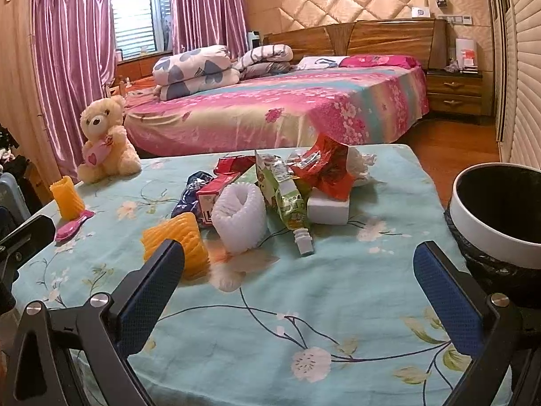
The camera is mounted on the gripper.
If a ripple spread out evenly in all directions from the camera, which object would it pass first, the red wrapper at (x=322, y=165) or the teddy bear? -> The red wrapper
After trading the spots of the red wrapper and the teddy bear, which way would the teddy bear have moved in the picture, left or right? -> Right
In a left-right mirrored copy of the photo, which side of the red wrapper is the teddy bear on, right or left? -> Right
Suppose a person claims the pink hairbrush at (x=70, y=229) is closer to the lens than the teddy bear. Is that person wrong or right? -> Right
Reading the image line by line, starting at the top like a page of text, which of the red wrapper or the pink hairbrush comes earlier? -> The red wrapper
